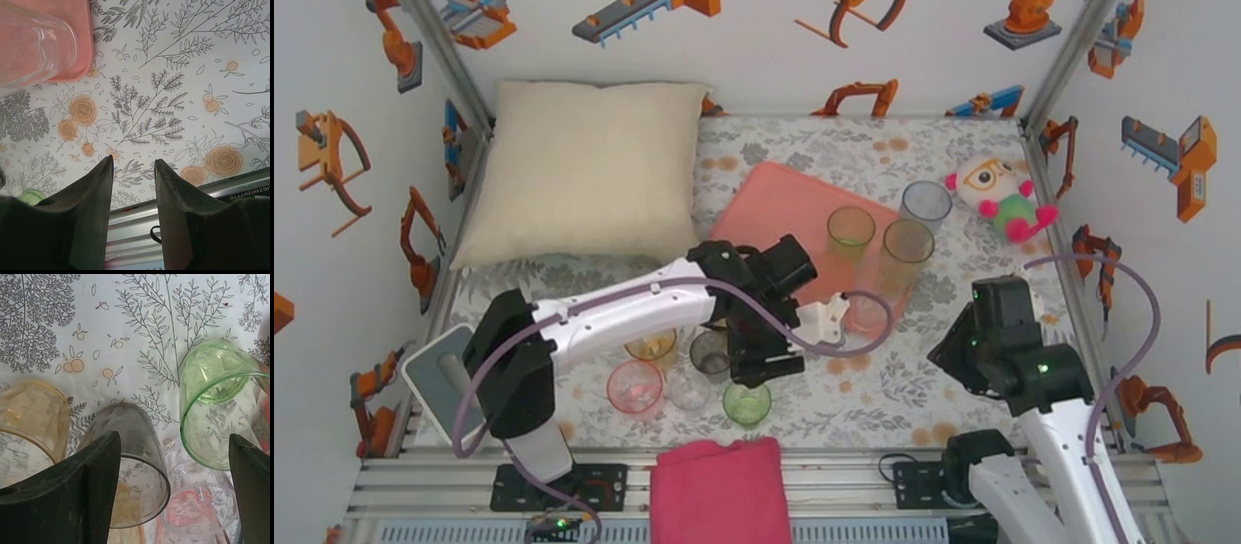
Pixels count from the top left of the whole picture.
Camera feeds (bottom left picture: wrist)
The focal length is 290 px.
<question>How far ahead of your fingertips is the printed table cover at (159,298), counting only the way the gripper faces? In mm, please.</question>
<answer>108 millimeters</answer>
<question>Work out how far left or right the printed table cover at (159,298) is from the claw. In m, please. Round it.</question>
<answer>left: 0.01 meters</answer>
